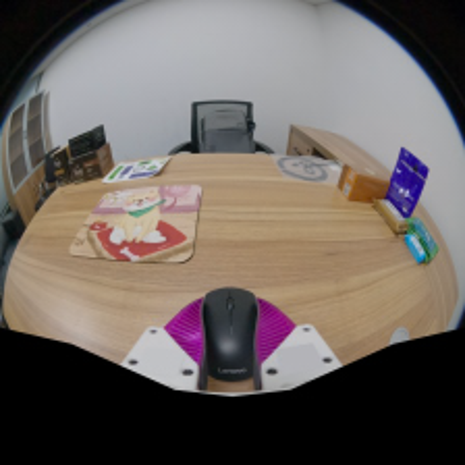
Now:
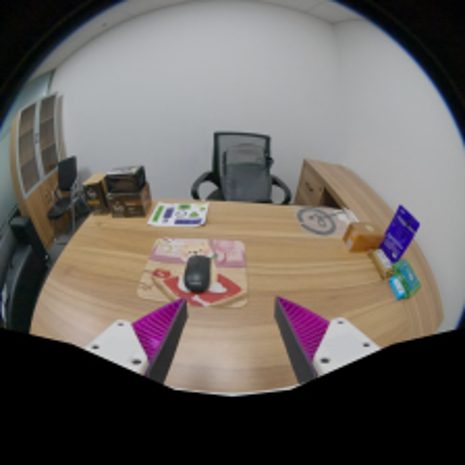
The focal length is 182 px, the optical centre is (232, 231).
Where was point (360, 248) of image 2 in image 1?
[360, 196]
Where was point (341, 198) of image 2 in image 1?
[332, 153]
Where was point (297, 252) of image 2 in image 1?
[276, 195]
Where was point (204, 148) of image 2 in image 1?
[185, 123]
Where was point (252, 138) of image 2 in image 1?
[232, 104]
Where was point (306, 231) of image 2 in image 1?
[288, 176]
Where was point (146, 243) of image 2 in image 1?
[94, 200]
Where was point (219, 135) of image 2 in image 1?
[197, 105]
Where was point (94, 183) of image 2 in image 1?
[59, 152]
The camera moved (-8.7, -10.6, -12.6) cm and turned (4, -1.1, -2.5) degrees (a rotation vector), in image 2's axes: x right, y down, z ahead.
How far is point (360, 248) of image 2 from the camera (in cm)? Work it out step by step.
Same point in image 1: (360, 196)
Lens distortion: too large to triangulate
Depth by eye ~ 50.2 cm
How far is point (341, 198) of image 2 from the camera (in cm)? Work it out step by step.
Same point in image 1: (332, 153)
Lens distortion: too large to triangulate
Depth by eye ~ 81.0 cm
